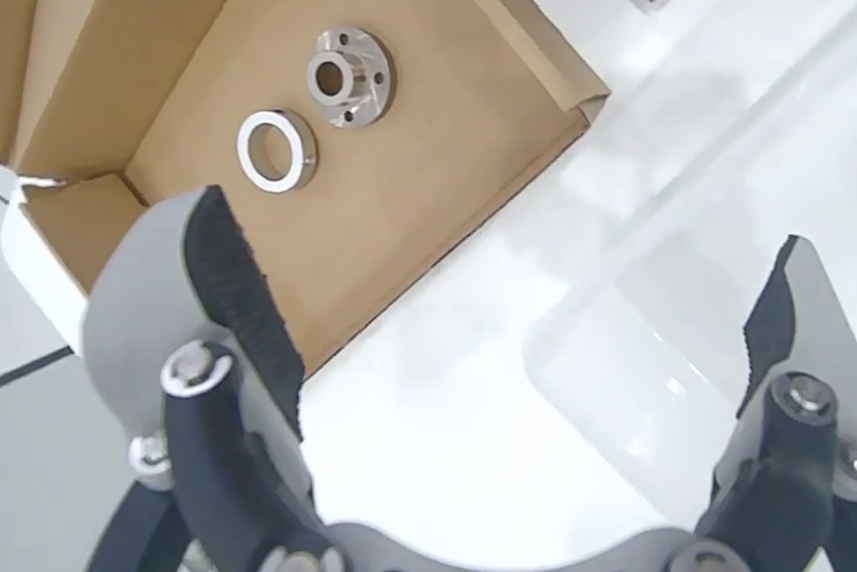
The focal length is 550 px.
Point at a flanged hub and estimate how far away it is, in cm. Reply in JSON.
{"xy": [348, 76], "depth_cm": 29.0}
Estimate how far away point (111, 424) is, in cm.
69.6
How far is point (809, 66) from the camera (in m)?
0.238
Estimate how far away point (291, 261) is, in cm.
36.3
